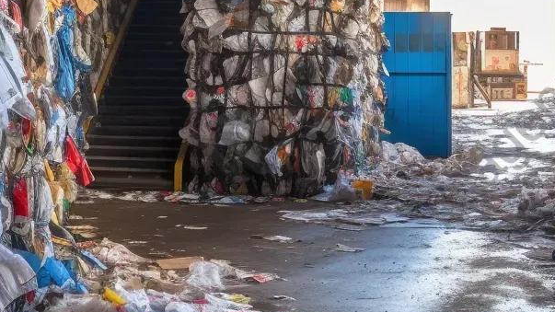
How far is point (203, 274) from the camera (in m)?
5.04
